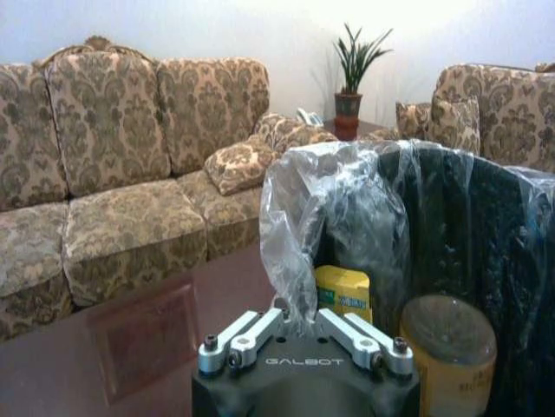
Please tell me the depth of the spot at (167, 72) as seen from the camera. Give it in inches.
It's 65.8 inches away.
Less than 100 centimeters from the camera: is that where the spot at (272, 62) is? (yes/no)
no
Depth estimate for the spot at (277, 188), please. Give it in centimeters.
Depth: 26.6 centimeters.
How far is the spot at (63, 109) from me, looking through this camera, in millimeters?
Its depth is about 1431 millimeters.
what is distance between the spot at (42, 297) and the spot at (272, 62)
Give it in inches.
About 75.5 inches, straight-line.
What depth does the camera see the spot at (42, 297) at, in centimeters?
Close to 102.4 centimeters.
